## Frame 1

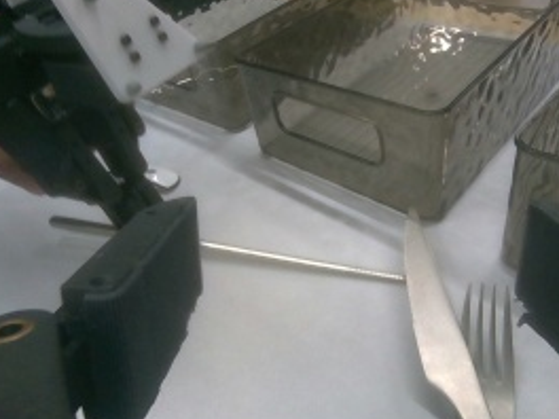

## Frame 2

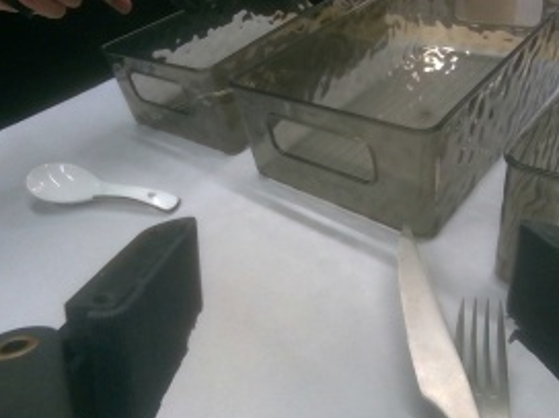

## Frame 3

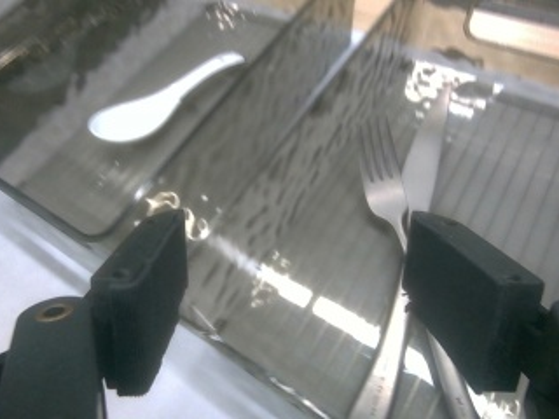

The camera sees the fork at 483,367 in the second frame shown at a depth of 19.4 centimetres.
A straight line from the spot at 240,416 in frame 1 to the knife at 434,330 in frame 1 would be 9.3 centimetres long.
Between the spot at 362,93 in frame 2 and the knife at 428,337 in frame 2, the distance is 27.1 centimetres.
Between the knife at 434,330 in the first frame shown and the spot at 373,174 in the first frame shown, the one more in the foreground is the knife at 434,330 in the first frame shown.
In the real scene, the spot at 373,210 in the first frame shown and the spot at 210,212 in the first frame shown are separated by 10.7 centimetres, point to point.
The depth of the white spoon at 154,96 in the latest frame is 28.4 centimetres.
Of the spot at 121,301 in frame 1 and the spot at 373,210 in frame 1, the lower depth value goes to the spot at 121,301 in frame 1.
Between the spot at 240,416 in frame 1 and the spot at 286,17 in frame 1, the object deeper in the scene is the spot at 286,17 in frame 1.
